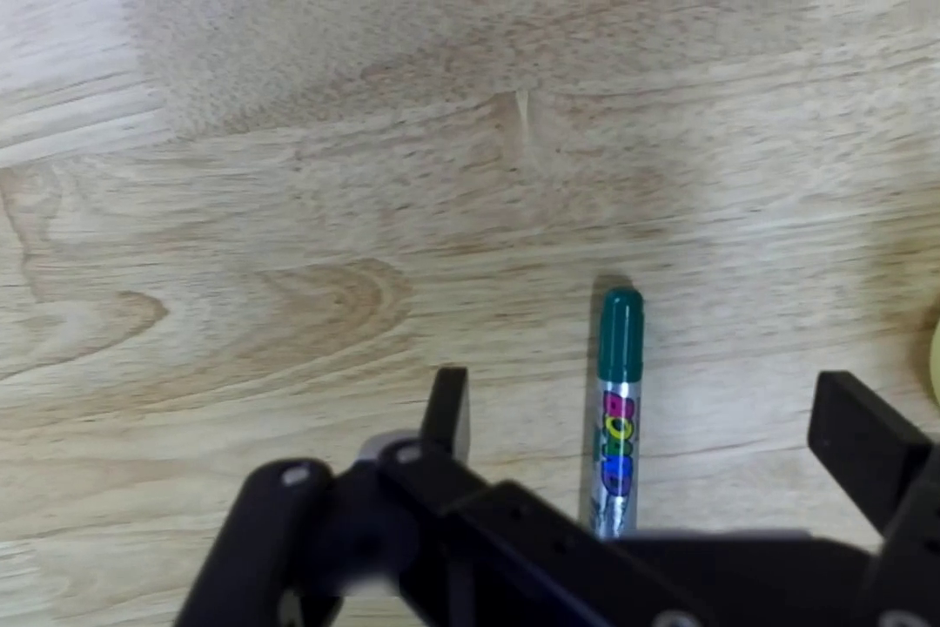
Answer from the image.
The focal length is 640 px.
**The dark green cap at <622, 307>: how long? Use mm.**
Looks like 35 mm.

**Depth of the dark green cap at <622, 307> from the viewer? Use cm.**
The camera is 23.3 cm from the dark green cap at <622, 307>.

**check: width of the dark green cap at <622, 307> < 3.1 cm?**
Yes

